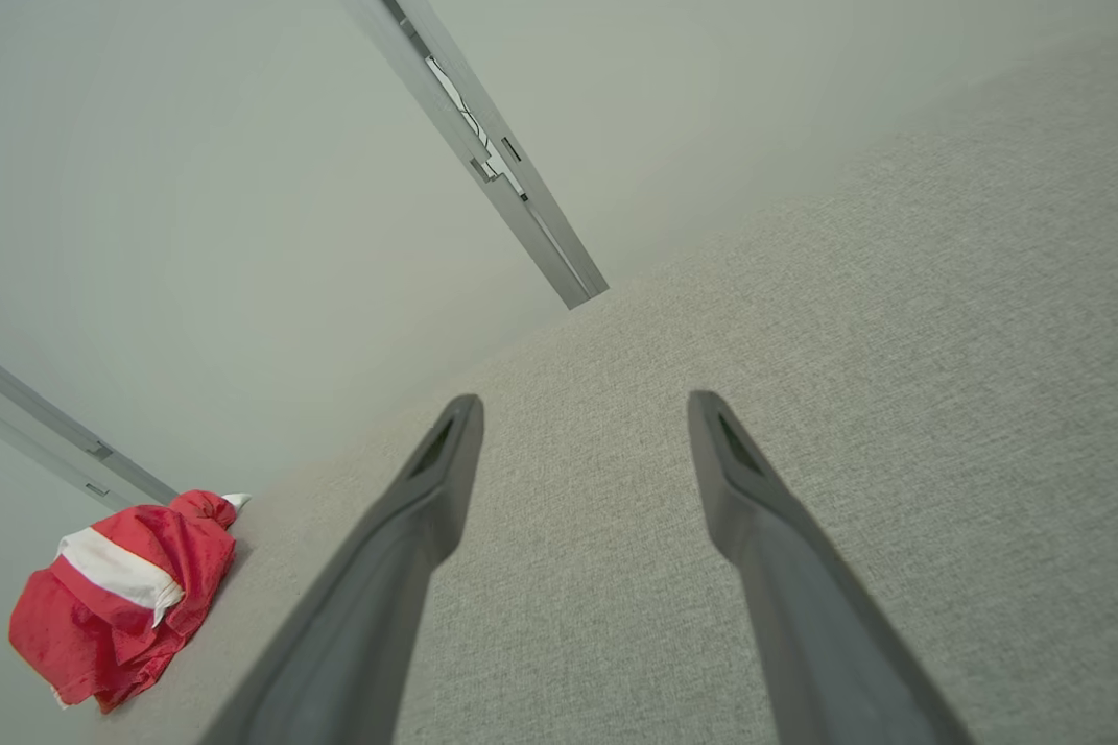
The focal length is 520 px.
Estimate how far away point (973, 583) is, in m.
0.159
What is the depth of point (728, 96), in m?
0.646
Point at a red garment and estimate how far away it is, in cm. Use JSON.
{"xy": [87, 637], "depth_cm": 40.4}
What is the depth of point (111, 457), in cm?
100.0
